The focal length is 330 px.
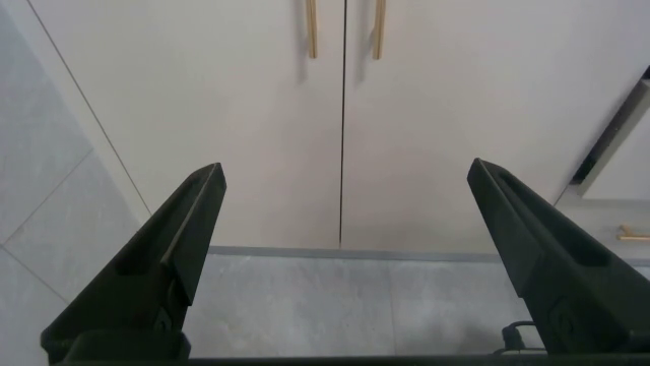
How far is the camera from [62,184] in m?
0.505

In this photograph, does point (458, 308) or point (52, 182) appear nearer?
point (52, 182)

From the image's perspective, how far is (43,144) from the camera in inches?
18.57

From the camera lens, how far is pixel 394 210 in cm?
62.1

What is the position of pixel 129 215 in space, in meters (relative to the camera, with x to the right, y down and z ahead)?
(-0.380, 0.057, 0.652)

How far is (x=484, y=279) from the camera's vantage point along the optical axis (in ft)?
2.559

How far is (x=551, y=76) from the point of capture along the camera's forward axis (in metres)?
0.421

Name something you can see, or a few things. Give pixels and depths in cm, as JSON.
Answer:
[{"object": "double cabinet doors", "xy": [345, 103], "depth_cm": 46.5}]

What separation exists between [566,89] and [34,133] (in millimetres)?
729

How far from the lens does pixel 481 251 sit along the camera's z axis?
0.695 m

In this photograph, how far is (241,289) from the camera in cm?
77.3

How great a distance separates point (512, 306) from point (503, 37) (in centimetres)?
60.3

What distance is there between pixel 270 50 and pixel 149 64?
0.551 ft

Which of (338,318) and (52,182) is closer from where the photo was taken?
(52,182)

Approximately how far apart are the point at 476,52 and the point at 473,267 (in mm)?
570

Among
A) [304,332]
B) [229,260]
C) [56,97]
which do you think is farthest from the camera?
[229,260]

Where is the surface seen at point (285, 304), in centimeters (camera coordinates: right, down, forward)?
(-8.1, 26.8, 74.8)

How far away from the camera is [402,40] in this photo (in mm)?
398
